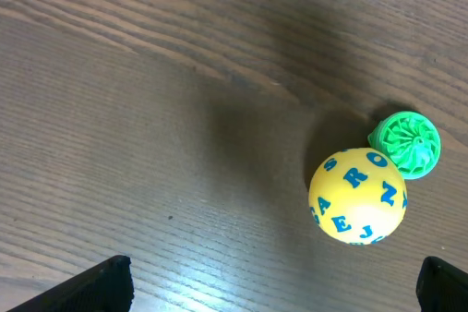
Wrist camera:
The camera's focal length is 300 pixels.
- required jaw opening for the yellow lettered ball located at (357, 186): 6 centimeters
